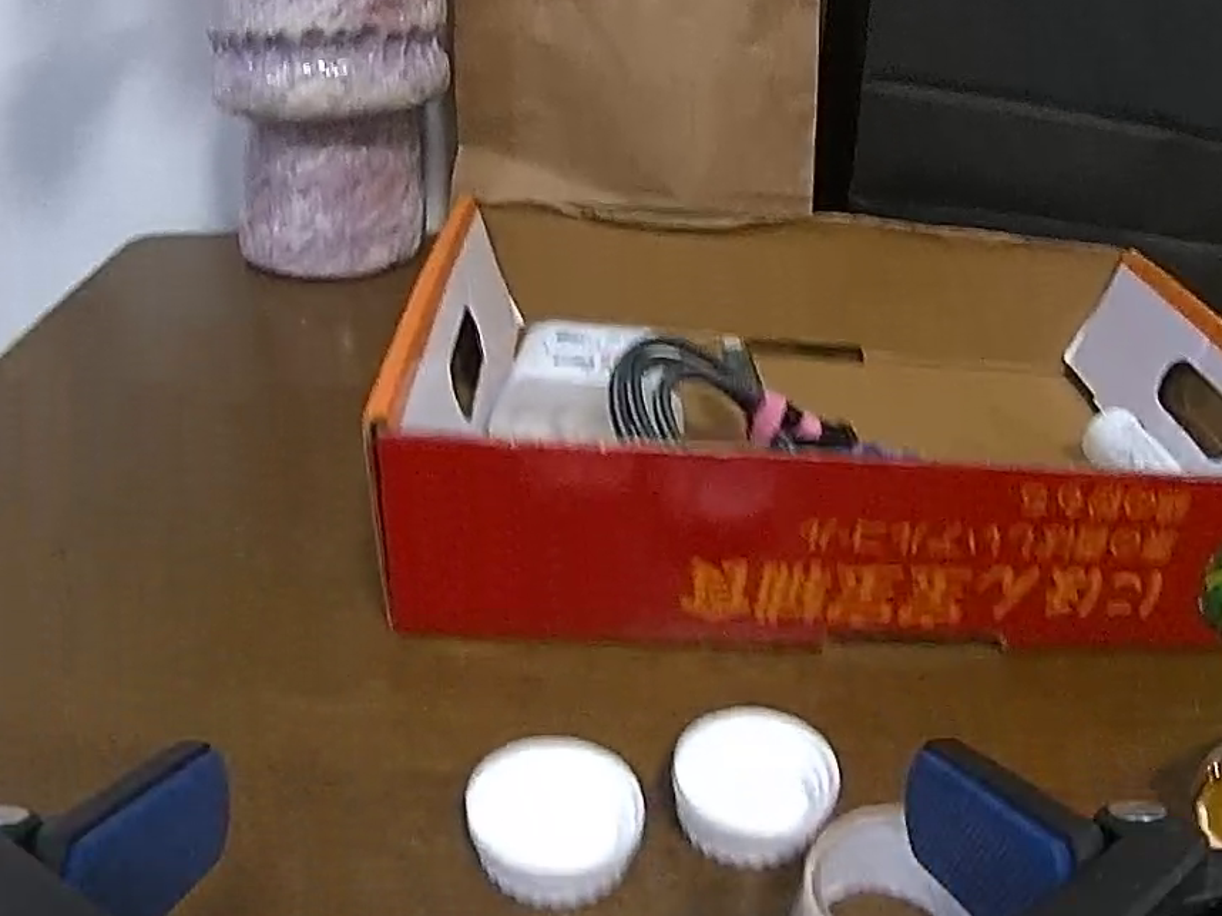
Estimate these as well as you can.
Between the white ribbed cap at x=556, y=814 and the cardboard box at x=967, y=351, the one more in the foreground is the white ribbed cap.
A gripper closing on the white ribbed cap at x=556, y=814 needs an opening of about 4.1 centimetres.
